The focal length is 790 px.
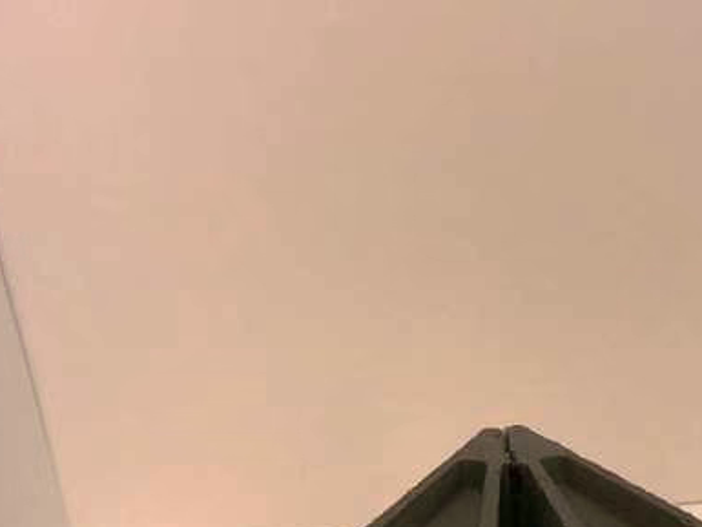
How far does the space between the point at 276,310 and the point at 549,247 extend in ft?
0.694

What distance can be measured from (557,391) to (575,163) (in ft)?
0.608

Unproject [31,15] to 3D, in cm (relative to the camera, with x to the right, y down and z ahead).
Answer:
(-20.6, -16.1, 56.1)

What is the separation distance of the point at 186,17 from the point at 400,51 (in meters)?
0.142

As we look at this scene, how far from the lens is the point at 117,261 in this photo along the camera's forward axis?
610 mm

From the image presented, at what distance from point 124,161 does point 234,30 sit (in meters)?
0.121

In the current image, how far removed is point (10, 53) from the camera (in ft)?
1.867

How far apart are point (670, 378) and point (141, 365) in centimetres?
42.1

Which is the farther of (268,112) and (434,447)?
(434,447)

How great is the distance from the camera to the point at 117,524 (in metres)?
0.683

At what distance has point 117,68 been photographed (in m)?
0.566

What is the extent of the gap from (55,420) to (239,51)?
0.329 meters

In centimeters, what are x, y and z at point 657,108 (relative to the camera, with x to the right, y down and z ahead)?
(21.7, -11.0, 54.5)

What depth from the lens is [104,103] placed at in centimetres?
57.4

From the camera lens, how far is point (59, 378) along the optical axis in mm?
645

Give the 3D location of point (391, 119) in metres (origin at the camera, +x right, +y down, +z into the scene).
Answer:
(0.030, -0.099, 0.559)

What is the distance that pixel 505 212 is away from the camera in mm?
575

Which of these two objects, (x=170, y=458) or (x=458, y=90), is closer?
(x=458, y=90)

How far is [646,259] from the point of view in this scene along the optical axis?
58.1cm

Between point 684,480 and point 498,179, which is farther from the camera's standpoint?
point 684,480

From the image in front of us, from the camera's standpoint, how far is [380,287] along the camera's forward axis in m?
0.599
